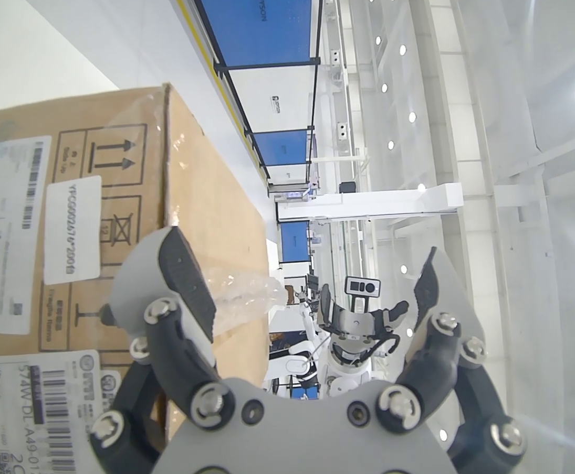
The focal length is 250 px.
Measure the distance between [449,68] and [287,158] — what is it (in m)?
3.681

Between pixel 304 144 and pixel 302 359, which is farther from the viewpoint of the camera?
pixel 304 144

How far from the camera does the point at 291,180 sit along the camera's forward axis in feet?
19.535

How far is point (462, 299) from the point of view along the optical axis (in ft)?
0.291

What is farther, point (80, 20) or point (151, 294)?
point (80, 20)

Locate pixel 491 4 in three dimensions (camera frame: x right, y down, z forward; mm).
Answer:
(3644, -4220, 3804)

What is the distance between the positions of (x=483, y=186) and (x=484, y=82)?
201.1 cm

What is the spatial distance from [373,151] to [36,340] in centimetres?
764.3

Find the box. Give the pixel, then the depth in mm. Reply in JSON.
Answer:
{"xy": [208, 212], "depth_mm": 172}

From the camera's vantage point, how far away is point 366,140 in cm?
688.2

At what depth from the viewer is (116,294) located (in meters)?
0.086

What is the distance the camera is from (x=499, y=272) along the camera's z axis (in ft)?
13.936

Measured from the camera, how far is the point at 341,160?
264.27 inches

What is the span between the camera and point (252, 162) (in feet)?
15.085

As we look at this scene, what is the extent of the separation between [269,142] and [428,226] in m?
4.176

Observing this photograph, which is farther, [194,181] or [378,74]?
[378,74]

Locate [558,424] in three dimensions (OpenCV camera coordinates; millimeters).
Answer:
(3872, 2718, 2890)

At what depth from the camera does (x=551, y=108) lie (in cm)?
314.3
